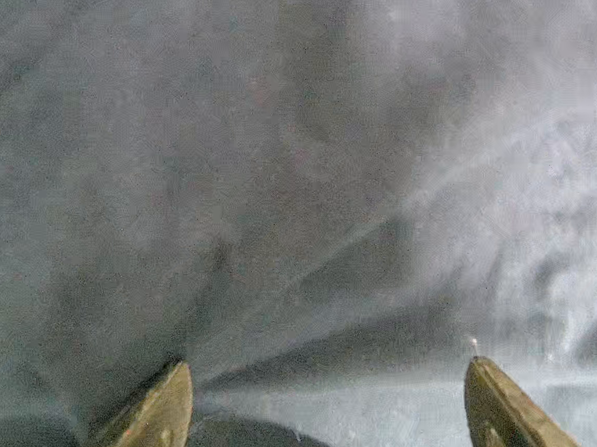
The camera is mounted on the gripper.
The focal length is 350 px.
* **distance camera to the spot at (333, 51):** 9.6 cm
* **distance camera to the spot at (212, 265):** 10.0 cm
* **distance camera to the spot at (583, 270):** 12.1 cm
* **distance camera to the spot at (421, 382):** 12.5 cm
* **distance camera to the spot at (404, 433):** 12.7 cm
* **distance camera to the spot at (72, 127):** 8.6 cm
